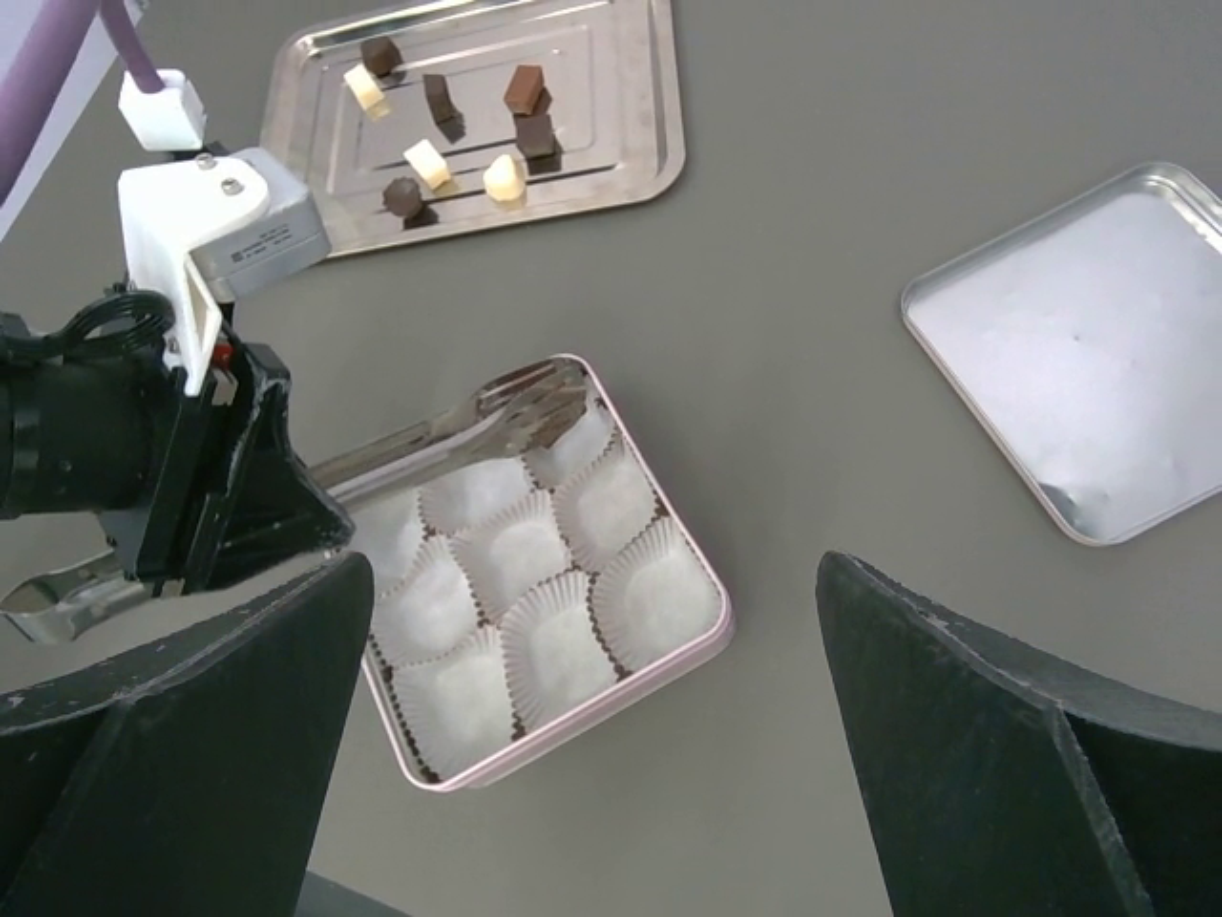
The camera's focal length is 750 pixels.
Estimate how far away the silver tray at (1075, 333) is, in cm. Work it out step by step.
True size ≈ 19.2 cm
Edges: (1041, 218), (1189, 507)
Apparent size = sqrt((1189 - 1041)^2 + (507 - 218)^2) = 325 px
Distance from the camera = focal length * true size / apparent size = 750 * 19.2 / 325 = 44.3 cm
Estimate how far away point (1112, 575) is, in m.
0.380
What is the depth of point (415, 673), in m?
0.405
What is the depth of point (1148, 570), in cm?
37.7
